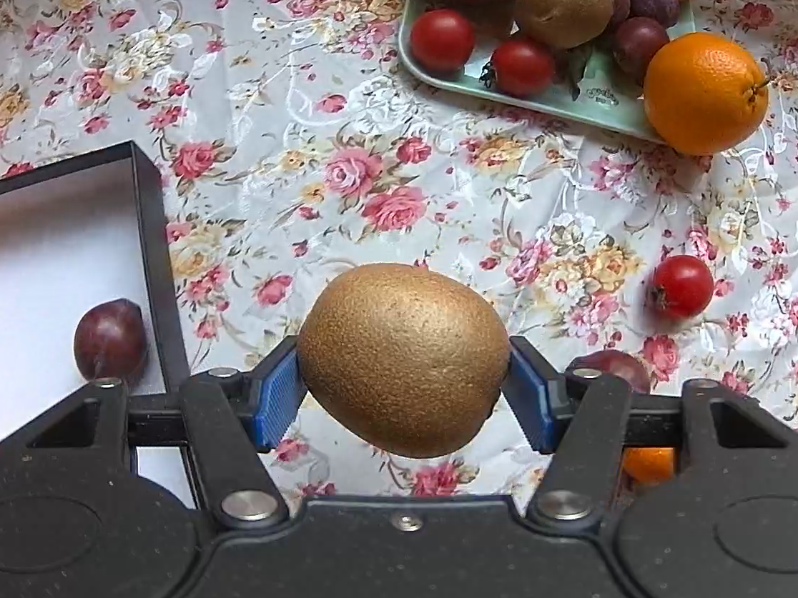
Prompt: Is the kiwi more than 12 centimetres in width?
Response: no

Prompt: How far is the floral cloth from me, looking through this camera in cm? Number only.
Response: 27.3

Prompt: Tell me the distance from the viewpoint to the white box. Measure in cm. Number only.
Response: 22.6

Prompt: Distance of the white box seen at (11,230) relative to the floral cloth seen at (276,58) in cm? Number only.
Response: 17.3

